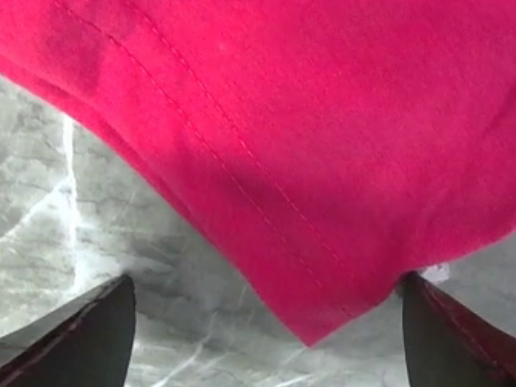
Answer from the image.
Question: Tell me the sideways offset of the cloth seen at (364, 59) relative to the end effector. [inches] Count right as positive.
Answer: 0.8

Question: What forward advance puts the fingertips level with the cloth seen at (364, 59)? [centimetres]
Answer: 1.5

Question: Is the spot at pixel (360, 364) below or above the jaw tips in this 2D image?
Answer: below

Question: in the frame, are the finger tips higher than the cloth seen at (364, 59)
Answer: no

